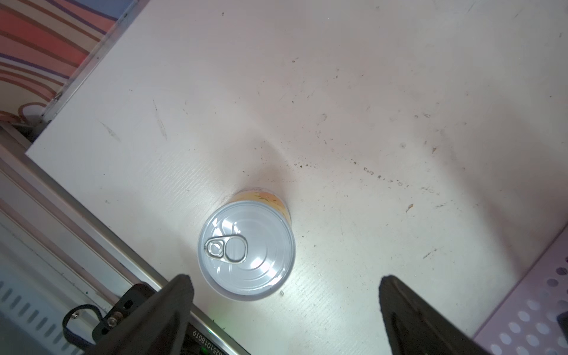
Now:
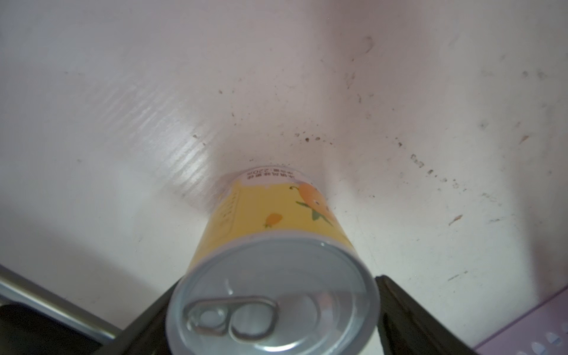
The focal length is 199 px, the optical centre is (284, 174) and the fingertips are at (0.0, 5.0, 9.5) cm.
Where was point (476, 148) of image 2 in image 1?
[404, 159]
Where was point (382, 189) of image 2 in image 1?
[352, 191]
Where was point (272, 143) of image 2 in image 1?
[283, 170]
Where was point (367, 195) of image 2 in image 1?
[343, 195]
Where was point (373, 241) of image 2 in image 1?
[355, 227]
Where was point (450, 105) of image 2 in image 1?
[377, 138]
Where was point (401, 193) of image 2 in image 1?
[365, 192]
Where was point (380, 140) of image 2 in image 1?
[342, 161]
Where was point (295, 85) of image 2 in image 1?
[291, 140]
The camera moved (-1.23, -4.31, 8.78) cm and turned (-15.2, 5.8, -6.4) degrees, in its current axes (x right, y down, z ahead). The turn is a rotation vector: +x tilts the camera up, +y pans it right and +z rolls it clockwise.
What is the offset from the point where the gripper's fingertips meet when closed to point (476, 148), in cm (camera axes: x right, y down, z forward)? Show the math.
Match in image 1: (404, 159)
Lens distortion: small
With the camera's turn undone = (404, 159) rotated by (15.2, -5.8, 6.4) degrees = (387, 119)
Disparity in x = 387 − 476 = -89 px
Pixels from centre = 387 − 284 = 103 px
Depth = (focal length × move right − pixels from centre × move ahead) ÷ disparity = (199 × (-1.23) − 103 × 8.78) ÷ (-89) = (-244.77 − 904.34) ÷ (-89) = -1149.11 ÷ (-89) = 12.9 cm
Right of the camera = (x − centre x) × depth ÷ focal length = (476 − 284) × 12.9 ÷ 199 = 12.4 cm
Down from the camera = (y − centre y) × depth ÷ focal length = (148 − 174) × 12.9 ÷ 199 = -1.7 cm
From the fingertips = (right, down, depth) − fingertips = (12.4, -1.7, 12.9) − (0.0, 5.0, 9.5) = (12.4, -6.7, 3.4) cm
Between the fingers? no
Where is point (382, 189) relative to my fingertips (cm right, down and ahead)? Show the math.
Match in image 1: (352, 191)
Lens distortion: small
With the camera's turn undone = (352, 191) rotated by (15.2, -5.8, 6.4) degrees = (331, 144)
Disparity in x = 331 − 382 = -51 px
Pixels from centre = 331 − 284 = 47 px
Depth = (focal length × move right − pixels from centre × move ahead) ÷ disparity = (199 × (-1.23) − 47 × 8.78) ÷ (-51) = (-244.77 − 412.66) ÷ (-51) = -657.43 ÷ (-51) = 12.9 cm
Right of the camera = (x − centre x) × depth ÷ focal length = (382 − 284) × 12.9 ÷ 199 = 6.4 cm
Down from the camera = (y − centre y) × depth ÷ focal length = (189 − 174) × 12.9 ÷ 199 = 1.0 cm
From the fingertips = (right, down, depth) − fingertips = (6.4, 1.0, 12.9) − (0.0, 5.0, 9.5) = (6.4, -4.0, 3.4) cm
Between the fingers? no
